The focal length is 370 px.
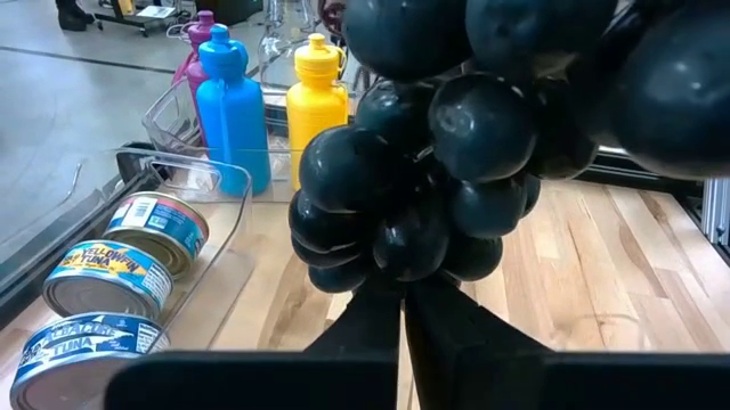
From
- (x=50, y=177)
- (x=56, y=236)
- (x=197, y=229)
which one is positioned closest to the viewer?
(x=197, y=229)

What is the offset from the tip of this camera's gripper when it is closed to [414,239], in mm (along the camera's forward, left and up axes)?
(-16, -2, 11)

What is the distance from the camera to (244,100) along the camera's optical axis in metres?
0.409

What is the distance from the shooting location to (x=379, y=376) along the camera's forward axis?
35 millimetres

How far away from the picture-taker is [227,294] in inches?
14.34

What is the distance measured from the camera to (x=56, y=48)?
3293mm

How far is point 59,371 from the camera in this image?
0.218 m

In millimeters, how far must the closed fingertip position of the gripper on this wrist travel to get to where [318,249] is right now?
26

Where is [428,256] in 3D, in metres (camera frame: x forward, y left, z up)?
(0.095, -0.015, -0.012)

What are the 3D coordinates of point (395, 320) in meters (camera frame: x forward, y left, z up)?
(0.069, -0.005, -0.021)

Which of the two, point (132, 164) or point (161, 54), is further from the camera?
point (161, 54)

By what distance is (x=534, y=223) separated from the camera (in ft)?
1.574

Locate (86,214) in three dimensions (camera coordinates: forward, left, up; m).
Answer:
(0.413, 0.318, -0.007)

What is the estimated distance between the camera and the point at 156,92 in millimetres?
2734

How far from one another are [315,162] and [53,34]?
489.6 centimetres

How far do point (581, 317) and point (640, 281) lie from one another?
103mm

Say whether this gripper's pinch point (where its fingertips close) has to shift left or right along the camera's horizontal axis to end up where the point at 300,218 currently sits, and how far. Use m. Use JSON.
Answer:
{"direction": "left", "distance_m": 0.029}

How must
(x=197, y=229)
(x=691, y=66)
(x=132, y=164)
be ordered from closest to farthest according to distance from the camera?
(x=691, y=66)
(x=197, y=229)
(x=132, y=164)

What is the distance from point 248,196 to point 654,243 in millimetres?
511

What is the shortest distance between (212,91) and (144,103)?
8.834 ft

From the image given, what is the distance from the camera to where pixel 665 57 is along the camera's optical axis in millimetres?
67

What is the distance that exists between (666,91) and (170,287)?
13.88 inches

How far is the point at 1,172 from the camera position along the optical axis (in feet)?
6.173

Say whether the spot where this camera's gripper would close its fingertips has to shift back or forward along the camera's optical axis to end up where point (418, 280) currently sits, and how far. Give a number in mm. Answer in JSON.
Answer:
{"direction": "back", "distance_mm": 19}

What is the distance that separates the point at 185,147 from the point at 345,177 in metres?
0.446

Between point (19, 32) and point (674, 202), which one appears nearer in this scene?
point (674, 202)

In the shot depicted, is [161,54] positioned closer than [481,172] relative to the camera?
No
